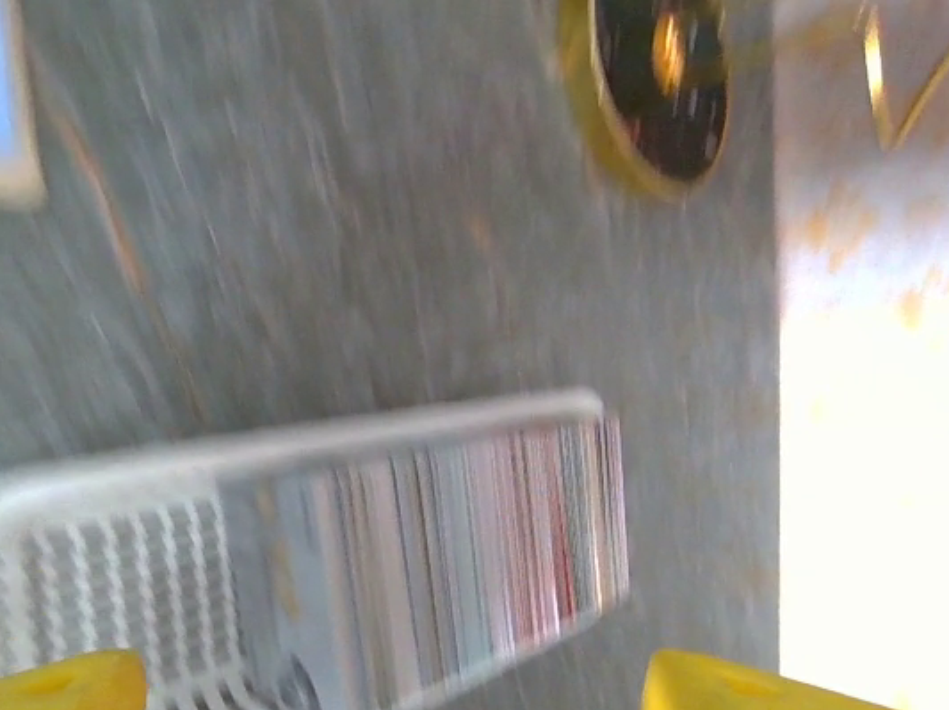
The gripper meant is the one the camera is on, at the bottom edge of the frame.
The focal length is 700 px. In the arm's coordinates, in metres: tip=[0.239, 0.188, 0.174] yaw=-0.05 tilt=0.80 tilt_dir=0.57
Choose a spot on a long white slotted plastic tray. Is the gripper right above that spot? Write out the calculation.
Long white slotted plastic tray: pixel (70, 559)
Going straight down, the gripper lands at: (65, 527)
Offset right in the picture ~ 0.002 m
Offset up in the picture ~ -0.011 m
Picture right, in the arm's axes = (cos(yaw), sin(yaw)) = (cos(-0.05), sin(-0.05)) = (0.999, -0.050)
Picture up, in the arm's axes = (-sin(yaw), cos(yaw)) = (0.050, 0.999)
Move = offset right * picture right + offset up * picture up = 0.002 * (0.999, -0.050) + (-0.011) * (0.050, 0.999) = (0.001, -0.011) m
New position = tip + move = (0.239, 0.188) + (0.001, -0.011) = (0.240, 0.177) m
Length of the move = sqrt(0.001**2 + (-0.011)**2) = 0.011 m
Lined up (within 0.02 m)? 0.011 < 0.02, so yes
